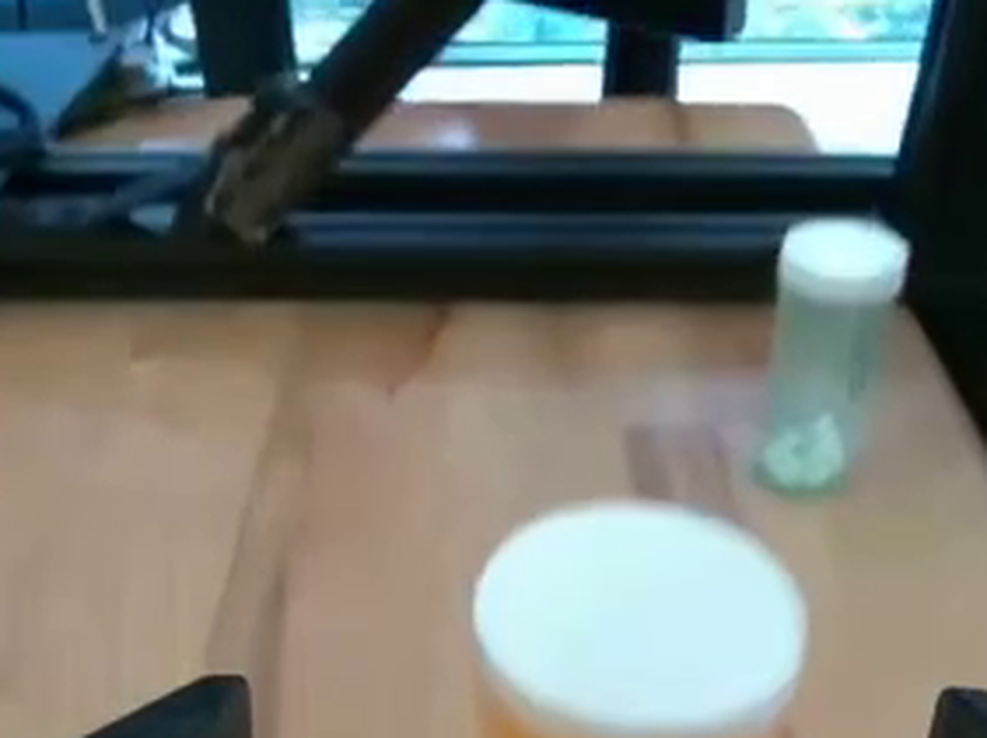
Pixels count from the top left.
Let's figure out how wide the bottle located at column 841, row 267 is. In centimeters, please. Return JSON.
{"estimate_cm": 2.2}

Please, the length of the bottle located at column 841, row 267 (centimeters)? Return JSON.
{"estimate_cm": 6.5}

